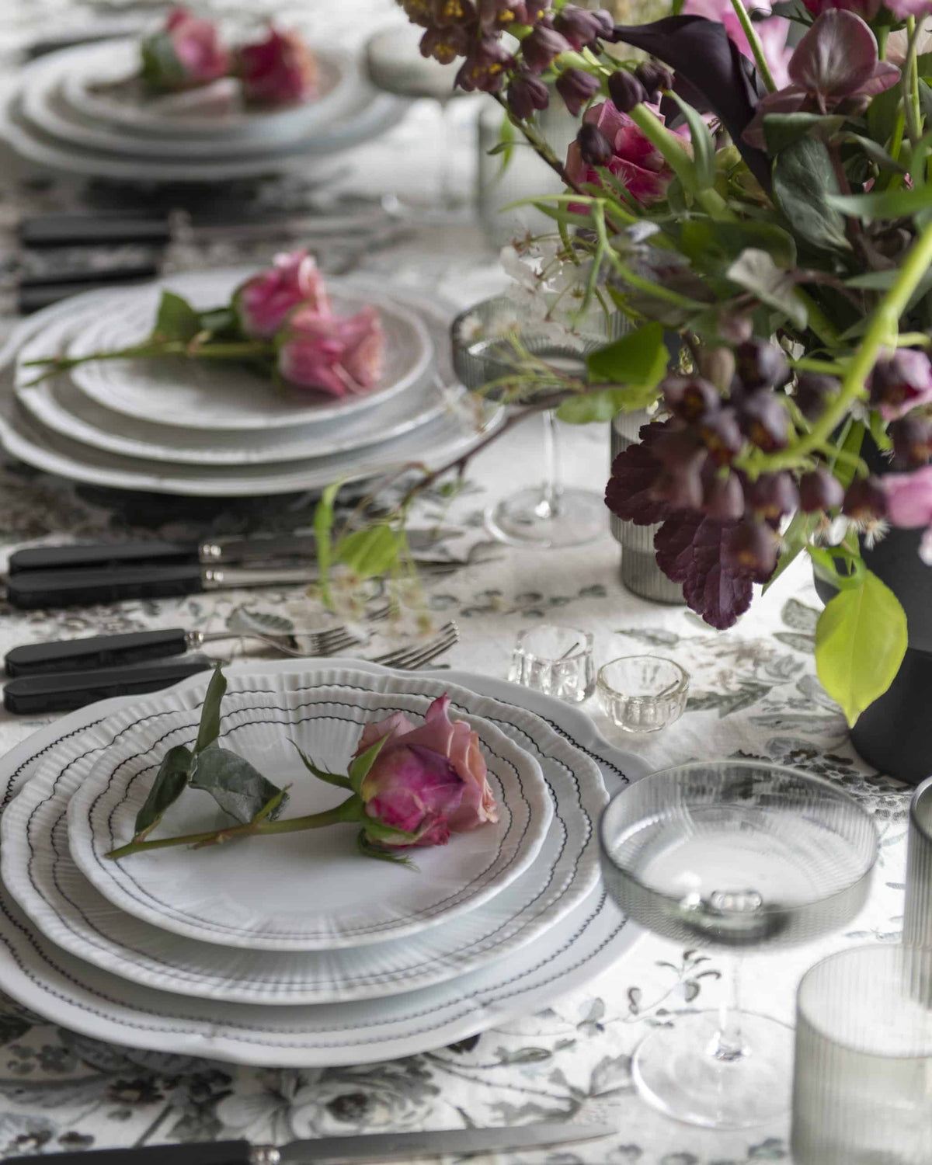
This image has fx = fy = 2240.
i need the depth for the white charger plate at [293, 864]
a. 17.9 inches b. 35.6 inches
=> b
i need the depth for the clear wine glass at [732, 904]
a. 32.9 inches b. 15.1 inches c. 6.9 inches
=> a
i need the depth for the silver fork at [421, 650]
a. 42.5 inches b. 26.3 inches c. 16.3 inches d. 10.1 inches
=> a
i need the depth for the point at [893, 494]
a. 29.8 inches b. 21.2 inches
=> a
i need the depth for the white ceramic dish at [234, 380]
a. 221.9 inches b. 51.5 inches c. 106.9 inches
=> b
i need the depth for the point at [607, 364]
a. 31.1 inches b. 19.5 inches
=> a
